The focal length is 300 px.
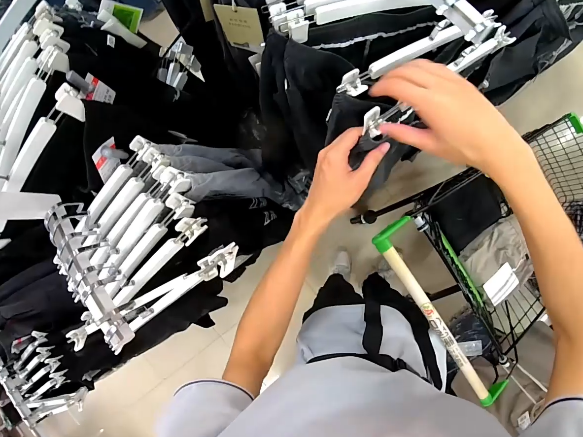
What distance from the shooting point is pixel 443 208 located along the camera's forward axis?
86.2cm

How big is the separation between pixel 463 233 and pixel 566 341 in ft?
2.317

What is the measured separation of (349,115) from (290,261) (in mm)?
233

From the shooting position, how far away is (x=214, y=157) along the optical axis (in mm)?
560

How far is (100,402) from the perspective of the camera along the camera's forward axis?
4.617 ft

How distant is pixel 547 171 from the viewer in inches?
35.12

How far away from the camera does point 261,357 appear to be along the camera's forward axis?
397 mm

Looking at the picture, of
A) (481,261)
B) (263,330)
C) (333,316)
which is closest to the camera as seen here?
(263,330)

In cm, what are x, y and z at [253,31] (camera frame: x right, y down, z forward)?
(-7.2, -29.8, 41.4)

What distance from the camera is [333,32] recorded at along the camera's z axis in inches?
15.32

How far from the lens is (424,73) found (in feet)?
0.813

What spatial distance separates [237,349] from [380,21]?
1.770ft

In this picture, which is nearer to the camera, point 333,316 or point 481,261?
point 333,316

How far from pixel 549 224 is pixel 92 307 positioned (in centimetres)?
50.0

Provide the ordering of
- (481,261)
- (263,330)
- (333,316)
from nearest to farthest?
1. (263,330)
2. (333,316)
3. (481,261)

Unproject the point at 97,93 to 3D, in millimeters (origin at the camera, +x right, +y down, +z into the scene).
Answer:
(-317, -196, 376)

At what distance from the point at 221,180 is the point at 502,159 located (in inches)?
15.30

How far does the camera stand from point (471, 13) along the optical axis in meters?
0.222

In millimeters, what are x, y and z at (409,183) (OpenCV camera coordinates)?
(642, -193, 1551)

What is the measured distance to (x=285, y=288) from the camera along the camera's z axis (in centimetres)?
41.3

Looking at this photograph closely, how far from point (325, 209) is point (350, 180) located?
0.170 feet

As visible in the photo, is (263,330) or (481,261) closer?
(263,330)
